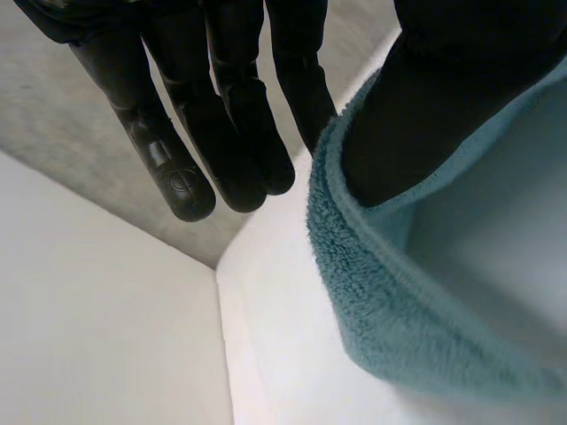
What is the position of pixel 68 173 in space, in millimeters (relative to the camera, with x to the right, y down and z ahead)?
(-409, -81, 654)

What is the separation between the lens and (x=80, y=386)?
361 mm

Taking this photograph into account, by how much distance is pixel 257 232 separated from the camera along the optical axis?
68.9 centimetres

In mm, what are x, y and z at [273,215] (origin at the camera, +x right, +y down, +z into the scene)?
(-21, 0, 668)

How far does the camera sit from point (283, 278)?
0.508 metres

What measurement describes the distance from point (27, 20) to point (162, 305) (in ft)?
1.672

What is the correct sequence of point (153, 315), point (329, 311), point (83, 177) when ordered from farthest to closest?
point (83, 177)
point (153, 315)
point (329, 311)

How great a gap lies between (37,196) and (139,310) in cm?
27.5

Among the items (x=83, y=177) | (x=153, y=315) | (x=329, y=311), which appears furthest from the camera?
(x=83, y=177)

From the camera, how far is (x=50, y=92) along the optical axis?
0.599 m

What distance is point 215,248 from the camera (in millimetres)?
780

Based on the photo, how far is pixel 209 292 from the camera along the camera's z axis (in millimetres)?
671

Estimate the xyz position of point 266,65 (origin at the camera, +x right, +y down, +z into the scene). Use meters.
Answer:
(-0.035, -0.288, 0.666)

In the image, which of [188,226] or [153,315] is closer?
[153,315]

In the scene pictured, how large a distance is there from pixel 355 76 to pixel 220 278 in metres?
0.501

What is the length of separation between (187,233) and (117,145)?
224 millimetres

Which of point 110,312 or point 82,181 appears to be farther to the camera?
point 82,181

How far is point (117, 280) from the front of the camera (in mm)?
535

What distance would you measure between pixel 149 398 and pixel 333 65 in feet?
2.116

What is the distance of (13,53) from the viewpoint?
56.8 centimetres

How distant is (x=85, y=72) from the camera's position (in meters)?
0.601

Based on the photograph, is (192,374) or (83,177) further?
(83,177)

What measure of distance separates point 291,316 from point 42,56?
1.933 feet
